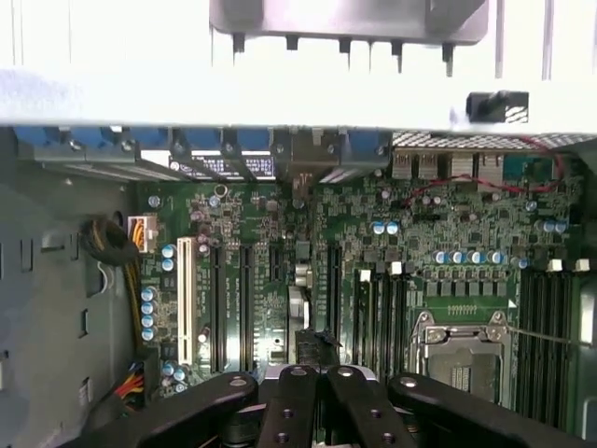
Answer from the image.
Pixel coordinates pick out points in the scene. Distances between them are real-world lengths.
Operator: how far between point [319, 324] and point [414, 129]
Tell me briefly.
Robot: 179 mm or so.
Operator: Would you say point [414, 129] lies more than 170 mm from where the camera is? Answer yes or no.
Robot: No.
Operator: camera distance: point [186, 315] less than point [499, 86]? Answer yes or no.
Robot: No.
